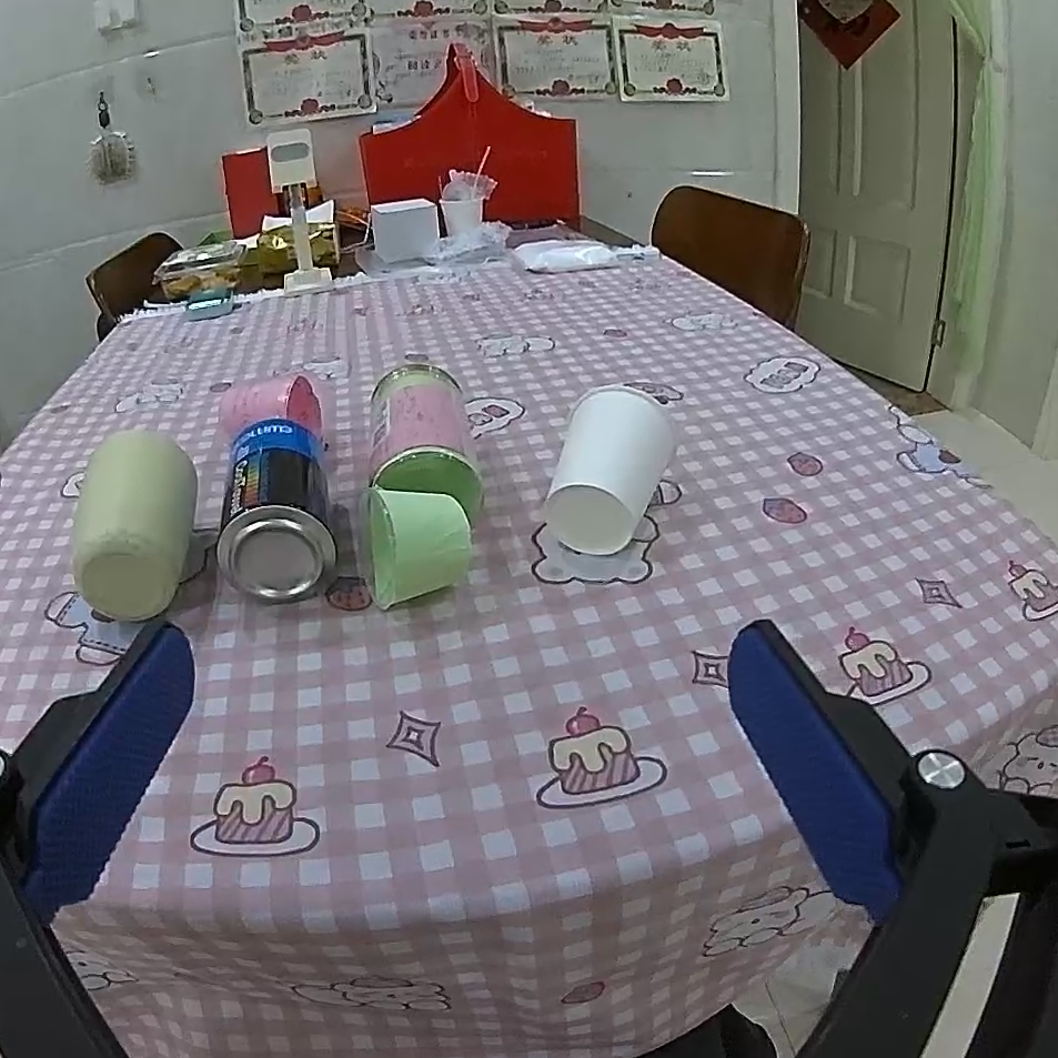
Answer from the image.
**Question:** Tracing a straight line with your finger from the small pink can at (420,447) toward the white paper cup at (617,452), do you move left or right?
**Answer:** Right

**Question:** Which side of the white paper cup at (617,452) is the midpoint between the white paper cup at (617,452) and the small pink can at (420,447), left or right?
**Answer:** Left

